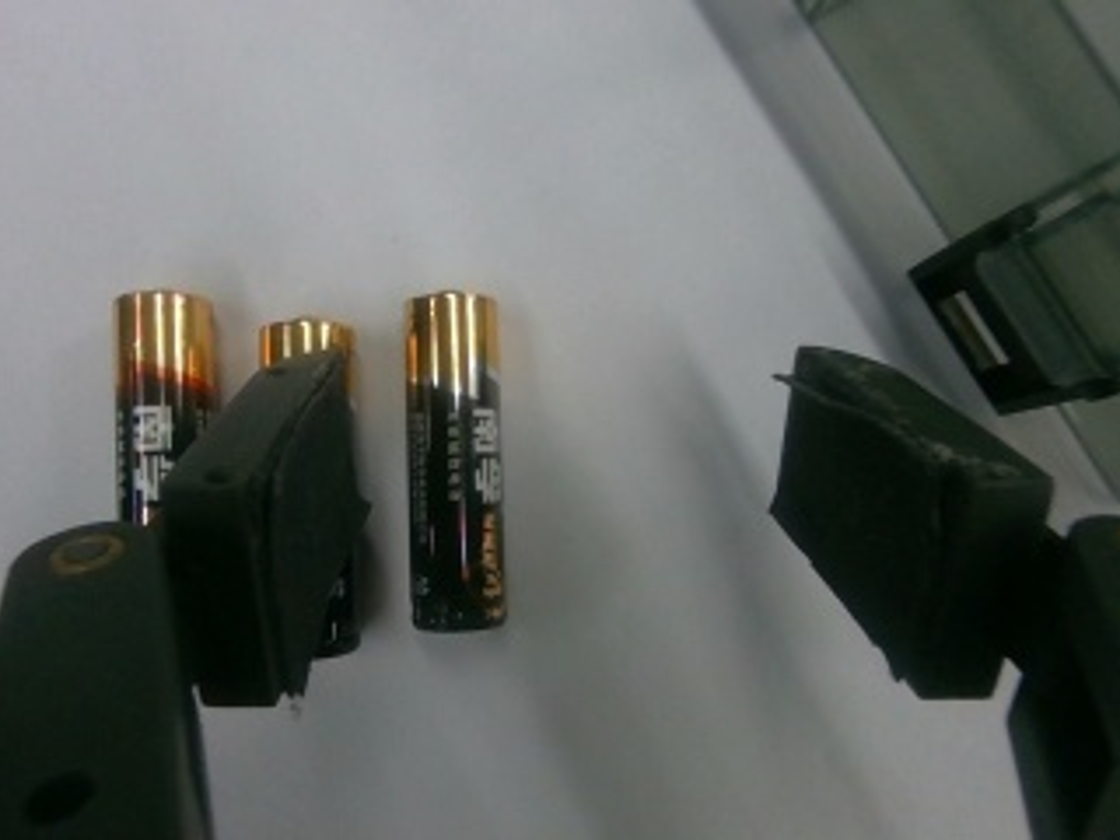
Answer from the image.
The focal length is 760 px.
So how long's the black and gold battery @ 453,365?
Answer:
approx. 4.8cm
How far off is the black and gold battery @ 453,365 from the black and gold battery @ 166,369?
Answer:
approx. 4.1cm
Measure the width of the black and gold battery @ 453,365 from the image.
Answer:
approx. 1.3cm
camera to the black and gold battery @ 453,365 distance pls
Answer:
approx. 10.9cm
